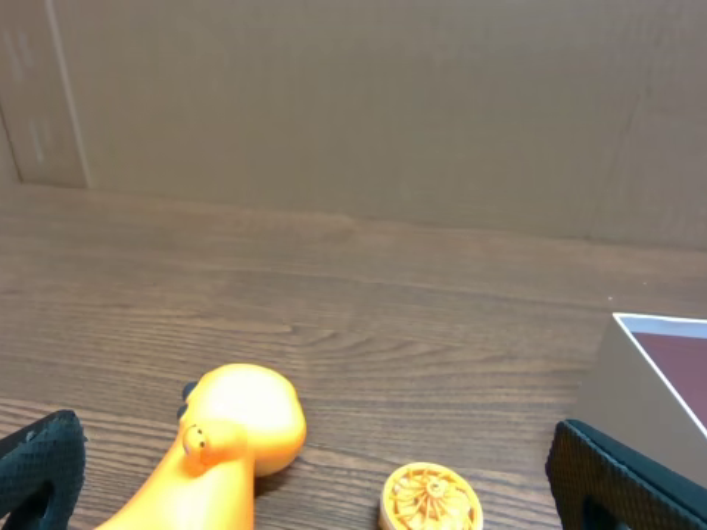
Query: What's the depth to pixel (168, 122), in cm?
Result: 58.2 cm.
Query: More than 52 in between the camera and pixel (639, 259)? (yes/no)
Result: No.
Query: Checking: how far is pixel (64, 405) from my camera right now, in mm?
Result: 310 mm.
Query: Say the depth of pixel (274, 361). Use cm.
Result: 36.7 cm.
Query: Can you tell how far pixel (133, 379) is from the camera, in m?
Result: 0.338 m.
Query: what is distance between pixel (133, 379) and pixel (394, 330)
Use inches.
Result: 8.3 in.
